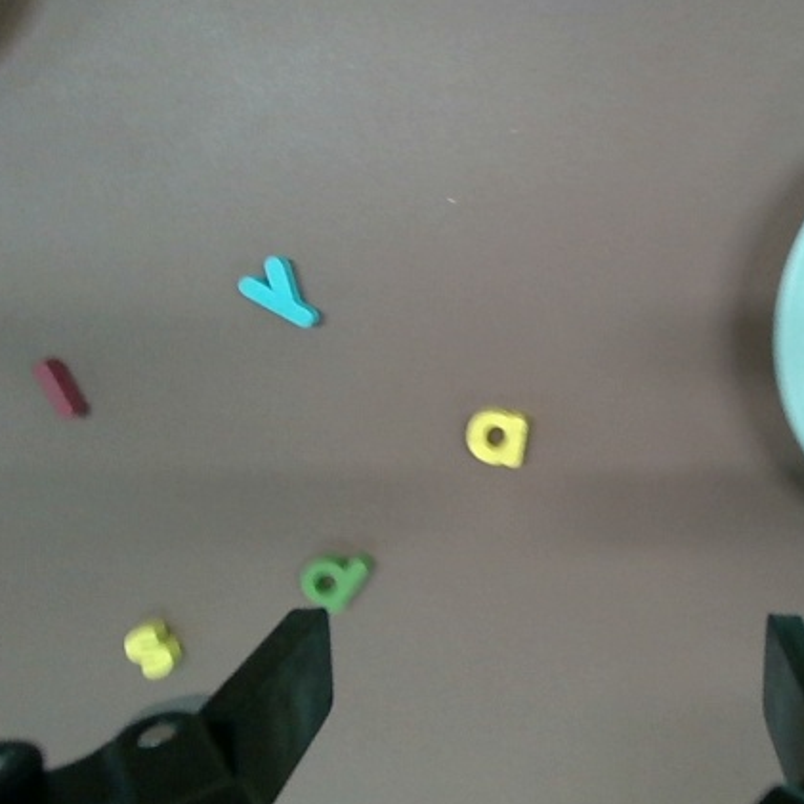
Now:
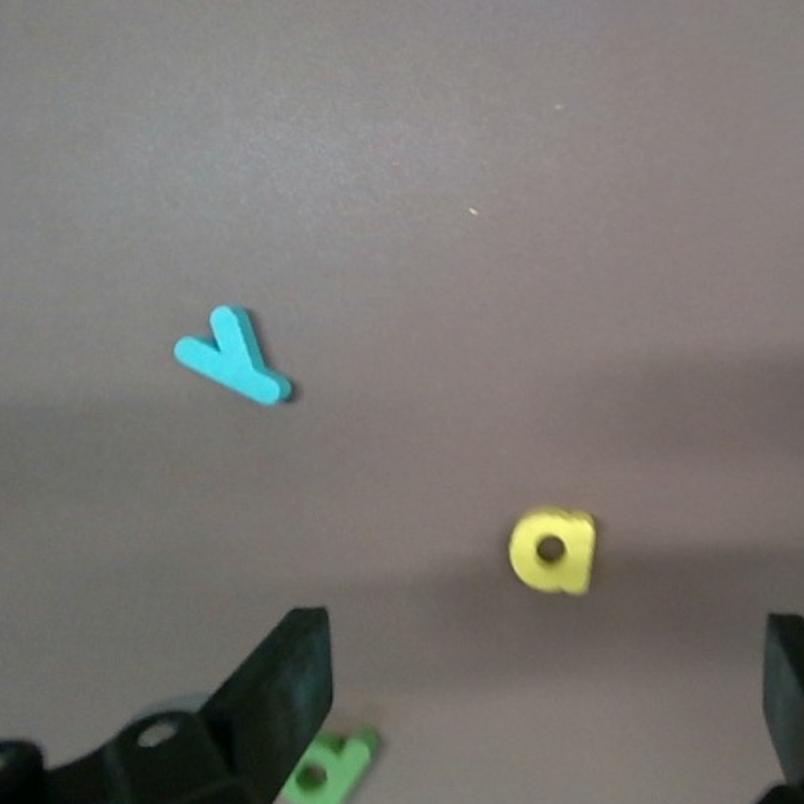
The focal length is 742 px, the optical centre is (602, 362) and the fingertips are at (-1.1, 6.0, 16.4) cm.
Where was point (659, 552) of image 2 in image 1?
[572, 443]
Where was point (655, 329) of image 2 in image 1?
[576, 289]
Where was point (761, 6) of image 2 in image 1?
[657, 67]
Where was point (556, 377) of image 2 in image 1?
[505, 318]
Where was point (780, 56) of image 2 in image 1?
[668, 103]
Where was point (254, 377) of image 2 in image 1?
[294, 307]
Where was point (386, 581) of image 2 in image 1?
[380, 454]
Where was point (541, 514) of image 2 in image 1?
[490, 412]
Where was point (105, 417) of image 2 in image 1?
[185, 330]
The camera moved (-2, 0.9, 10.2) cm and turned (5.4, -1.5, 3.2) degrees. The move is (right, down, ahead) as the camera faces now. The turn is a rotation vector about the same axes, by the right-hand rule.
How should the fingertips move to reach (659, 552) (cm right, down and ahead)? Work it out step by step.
Same point in image 1: (572, 443)
Lens distortion: small
Without the rotation = (572, 443) rotated by (-5.4, 1.5, -3.2) degrees = (598, 516)
Parallax in x = 598 - 659 = -61 px
Pixels from centre = 598 - 602 = -4 px
Depth = (focal length · move right - pixels from centre · move ahead) / parallax = (742 · (-2) - (-4) · 10.2) / (-61) = (-1484 - (-40.8)) / (-61) = -1443.2 / (-61) = 23.7 cm
Right of the camera = (x - centre x) · depth / focal length = (659 - 602) · 23.7 / 742 = 1.8 cm
Down from the camera = (y - centre y) · depth / focal length = (552 - 362) · 23.7 / 742 = 6.1 cm
Offset = (right, down, depth) - fingertips = (1.8, 6.1, 23.7) - (-1.1, 6.0, 16.4) = (2.9, 0.1, 7.3) cm
Between the fingers? no
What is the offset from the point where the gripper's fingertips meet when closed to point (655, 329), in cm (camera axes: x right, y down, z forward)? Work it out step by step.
Same point in image 1: (576, 289)
Lens distortion: small
Without the rotation = (576, 289) rotated by (-5.4, 1.5, -3.2) degrees = (593, 360)
Parallax in x = 593 - 655 = -62 px
Pixels from centre = 593 - 602 = -9 px
Depth = (focal length · move right - pixels from centre · move ahead) / parallax = (742 · (-2) - (-9) · 10.2) / (-62) = (-1484 - (-91.8)) / (-62) = -1392.2 / (-62) = 22.5 cm
Right of the camera = (x - centre x) · depth / focal length = (655 - 602) · 22.5 / 742 = 1.6 cm
Down from the camera = (y - centre y) · depth / focal length = (329 - 362) · 22.5 / 742 = -1.0 cm
Offset = (right, down, depth) - fingertips = (1.6, -1.0, 22.5) - (-1.1, 6.0, 16.4) = (2.7, -7.0, 6.1) cm
Between the fingers? no
